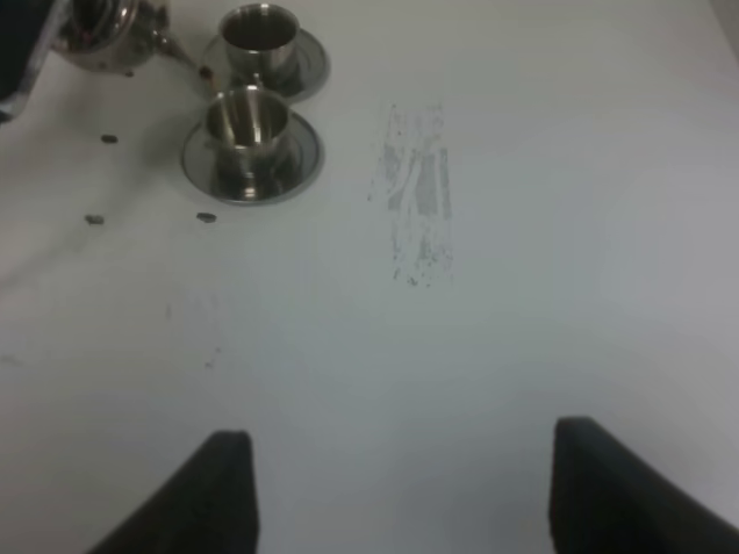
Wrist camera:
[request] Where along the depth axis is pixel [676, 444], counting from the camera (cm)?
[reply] 10.2 centimetres from the camera.
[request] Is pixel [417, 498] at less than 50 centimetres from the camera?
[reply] yes
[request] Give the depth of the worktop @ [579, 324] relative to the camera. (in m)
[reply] Roughly 0.422 metres from the viewpoint.
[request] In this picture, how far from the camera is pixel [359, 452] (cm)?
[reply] Somewhere near 37.2 centimetres.
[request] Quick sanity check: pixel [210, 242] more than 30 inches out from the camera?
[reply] no
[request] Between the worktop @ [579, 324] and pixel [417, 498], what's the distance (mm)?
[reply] roughly 146 millimetres
